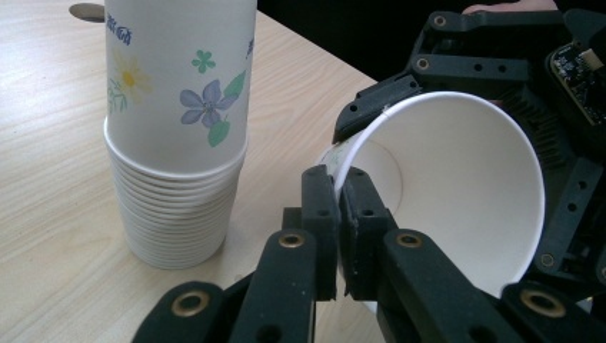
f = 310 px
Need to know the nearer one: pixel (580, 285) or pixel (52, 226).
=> pixel (580, 285)
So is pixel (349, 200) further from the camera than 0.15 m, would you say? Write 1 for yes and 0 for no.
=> 0
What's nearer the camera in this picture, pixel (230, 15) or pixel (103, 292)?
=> pixel (230, 15)
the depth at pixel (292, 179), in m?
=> around 0.310 m
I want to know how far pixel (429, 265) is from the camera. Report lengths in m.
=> around 0.062 m
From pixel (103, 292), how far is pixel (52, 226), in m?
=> around 0.063 m
